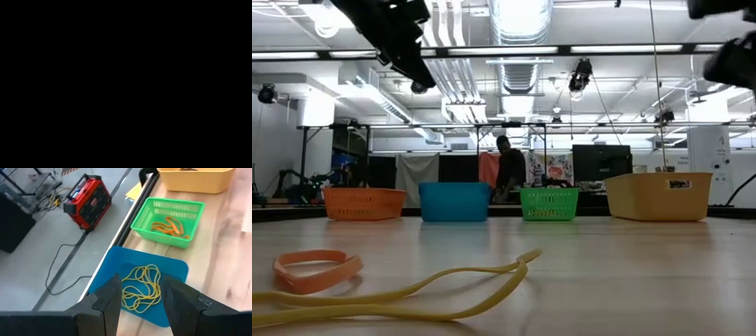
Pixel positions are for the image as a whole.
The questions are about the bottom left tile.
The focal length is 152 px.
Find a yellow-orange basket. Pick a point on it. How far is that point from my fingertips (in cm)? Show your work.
Where the fingertips would meet: pixel (141, 279), depth ≈ 11.0 cm
Yellow-orange basket: pixel (196, 179), depth ≈ 39.5 cm
Forward = object depth - fingertip depth = 39.5 - 11.0 = 28.5 cm
Right of the fingertips ≈ 17.2 cm
Down from the fingertips ≈ -21.3 cm
Total distance = √(forward² + right² + down²) = √(28.5² + 17.2² + (-21.3)²) = 39.5 cm
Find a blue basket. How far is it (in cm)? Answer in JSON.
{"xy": [150, 277], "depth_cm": 35.9}
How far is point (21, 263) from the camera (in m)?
1.934
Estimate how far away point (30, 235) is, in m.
2.169
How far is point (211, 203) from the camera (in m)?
0.408
